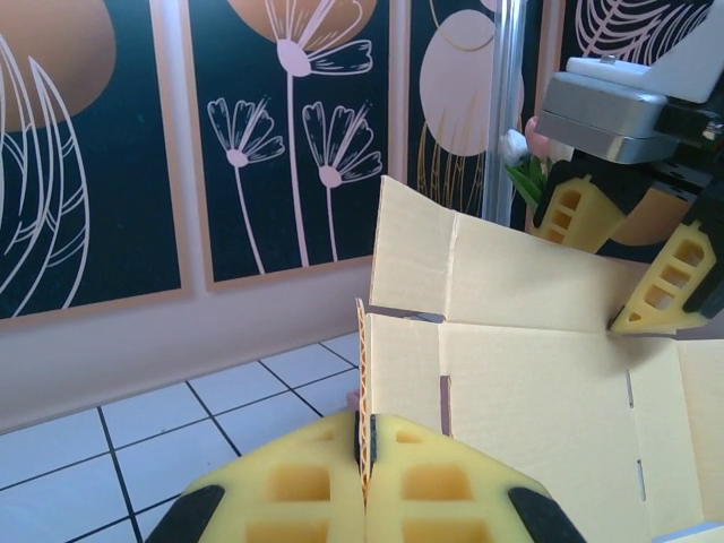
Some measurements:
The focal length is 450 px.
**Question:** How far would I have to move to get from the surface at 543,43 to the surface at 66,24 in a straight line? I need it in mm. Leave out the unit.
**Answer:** 731

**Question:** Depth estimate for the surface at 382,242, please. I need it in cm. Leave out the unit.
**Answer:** 12.9

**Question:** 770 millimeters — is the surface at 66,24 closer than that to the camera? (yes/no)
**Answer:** yes

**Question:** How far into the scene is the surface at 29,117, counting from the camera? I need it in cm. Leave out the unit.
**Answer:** 45.9

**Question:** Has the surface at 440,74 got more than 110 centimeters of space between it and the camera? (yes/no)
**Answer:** no

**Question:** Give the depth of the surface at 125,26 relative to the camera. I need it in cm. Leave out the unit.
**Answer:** 49.1

